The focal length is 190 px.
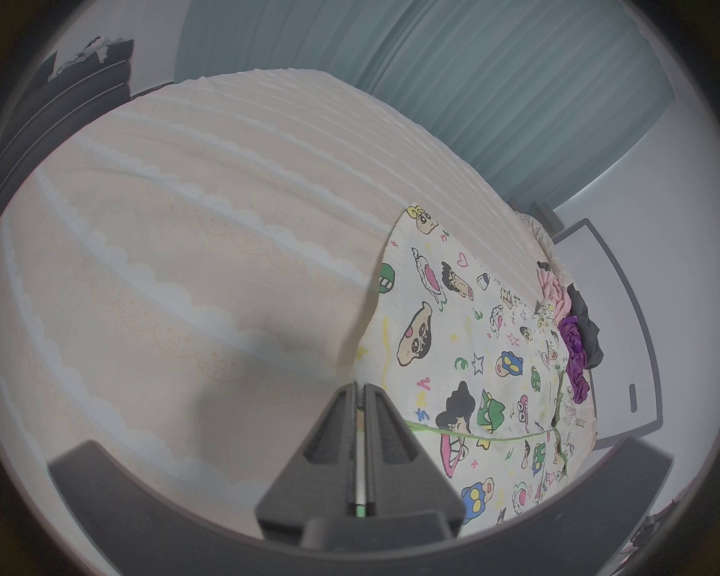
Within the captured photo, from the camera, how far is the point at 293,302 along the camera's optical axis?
0.119 meters

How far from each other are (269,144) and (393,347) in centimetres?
24.8

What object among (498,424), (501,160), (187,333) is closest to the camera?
(187,333)

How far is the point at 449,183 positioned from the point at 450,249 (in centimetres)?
31.3

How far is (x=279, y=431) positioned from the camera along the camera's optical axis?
0.081m

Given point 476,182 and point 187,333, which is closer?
point 187,333

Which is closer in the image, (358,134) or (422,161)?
(358,134)

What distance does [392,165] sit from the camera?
30.6cm

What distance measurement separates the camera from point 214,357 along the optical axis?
0.273ft

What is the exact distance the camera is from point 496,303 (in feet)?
0.811

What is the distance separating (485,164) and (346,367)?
159.4 cm

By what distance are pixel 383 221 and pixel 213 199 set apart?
0.162m

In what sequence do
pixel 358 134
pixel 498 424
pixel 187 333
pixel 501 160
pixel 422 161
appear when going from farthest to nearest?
pixel 501 160, pixel 422 161, pixel 358 134, pixel 498 424, pixel 187 333

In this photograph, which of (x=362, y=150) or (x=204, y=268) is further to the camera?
(x=362, y=150)

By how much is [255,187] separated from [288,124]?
0.172 meters

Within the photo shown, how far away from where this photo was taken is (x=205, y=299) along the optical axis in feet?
0.304

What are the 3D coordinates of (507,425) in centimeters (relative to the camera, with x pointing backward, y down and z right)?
(-14.7, 14.5, 15.6)

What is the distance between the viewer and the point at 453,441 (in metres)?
0.108

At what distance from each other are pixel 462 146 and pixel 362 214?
1.366 meters

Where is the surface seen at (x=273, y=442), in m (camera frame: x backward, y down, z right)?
(-0.077, 0.078, -0.043)

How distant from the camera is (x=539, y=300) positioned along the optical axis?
42.0 centimetres

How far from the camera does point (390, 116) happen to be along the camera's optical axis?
1.850ft

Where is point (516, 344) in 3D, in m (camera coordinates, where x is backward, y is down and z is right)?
(-0.233, 0.084, 0.231)
